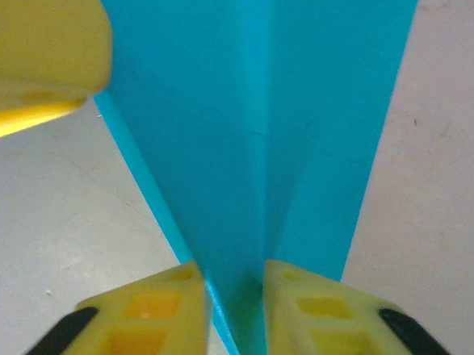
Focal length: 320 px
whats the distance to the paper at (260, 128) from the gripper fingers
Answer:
~45 millimetres
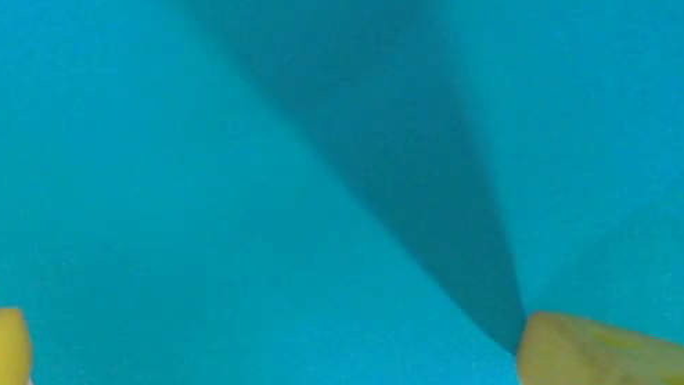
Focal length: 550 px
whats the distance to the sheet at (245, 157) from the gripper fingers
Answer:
~33 millimetres
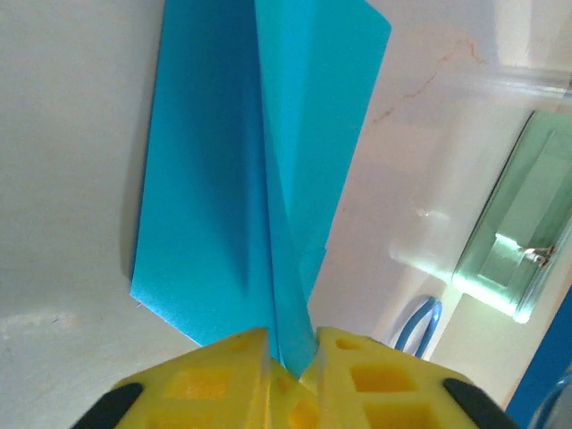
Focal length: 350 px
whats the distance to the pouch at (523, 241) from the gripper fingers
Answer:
~406 millimetres
